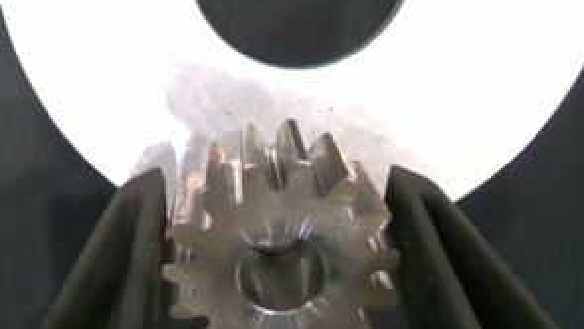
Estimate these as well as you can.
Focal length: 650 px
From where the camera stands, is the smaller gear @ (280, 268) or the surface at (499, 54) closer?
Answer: The smaller gear @ (280, 268)
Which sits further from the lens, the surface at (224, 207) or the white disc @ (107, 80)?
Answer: The white disc @ (107, 80)
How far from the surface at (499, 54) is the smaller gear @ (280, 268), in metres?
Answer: 0.077 metres
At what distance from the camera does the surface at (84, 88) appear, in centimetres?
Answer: 14.9 centimetres
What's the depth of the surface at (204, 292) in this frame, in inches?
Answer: 4.2 inches
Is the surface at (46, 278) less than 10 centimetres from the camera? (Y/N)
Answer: N
